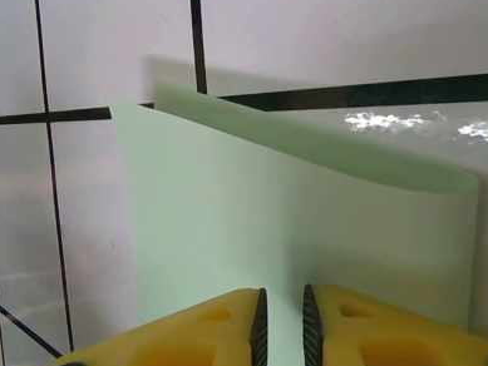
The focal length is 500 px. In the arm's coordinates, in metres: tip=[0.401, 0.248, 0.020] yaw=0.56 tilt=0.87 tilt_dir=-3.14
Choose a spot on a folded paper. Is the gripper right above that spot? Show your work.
Folded paper: at (290, 237)
Spot straight below the gripper: (312, 301)
Offset right in the image ≈ -0.004 m
Offset up in the image ≈ 0.012 m
Image right, in the arm's axes = (cos(yaw), sin(yaw)) = (cos(0.56), sin(0.56)) = (0.847, 0.531)
Image up, in the arm's axes = (-sin(yaw), cos(yaw)) = (-0.531, 0.847)
Move = offset right * image right + offset up * image up = -0.004 * (0.847, 0.531) + 0.012 * (-0.531, 0.847) = (-0.010, 0.008) m
Goal = tip + move = (0.401, 0.248) + (-0.010, 0.008) = (0.391, 0.256) m
Distance to move = sqrt((-0.010)^2 + 0.008^2) = 0.013 m
Lined up (within 0.02 m)? 0.013 < 0.02, so yes
